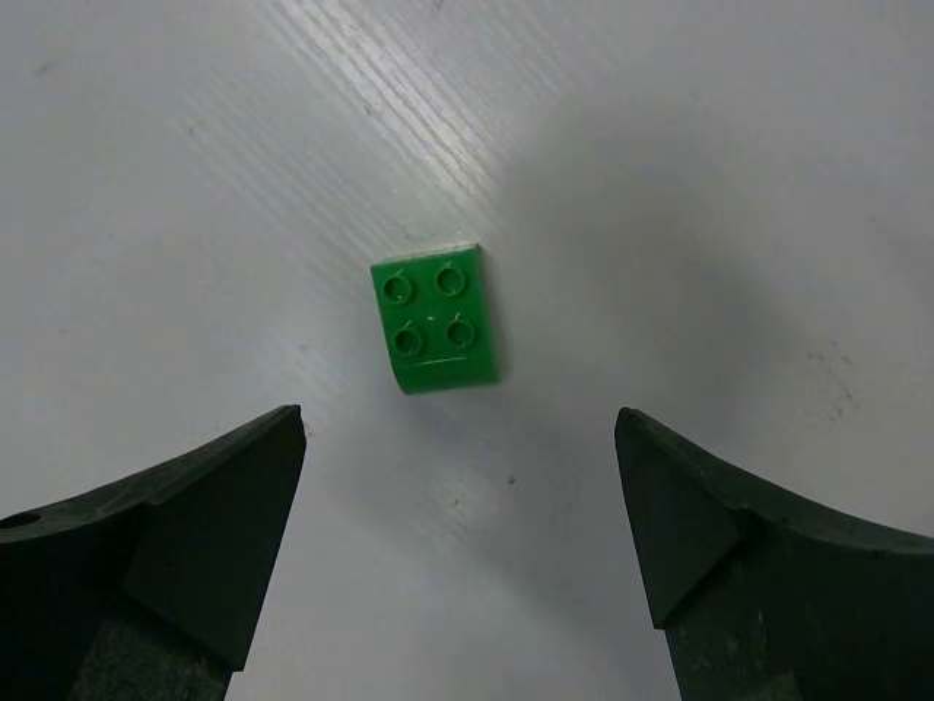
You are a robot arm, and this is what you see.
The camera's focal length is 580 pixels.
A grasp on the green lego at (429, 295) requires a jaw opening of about 0.03 m.
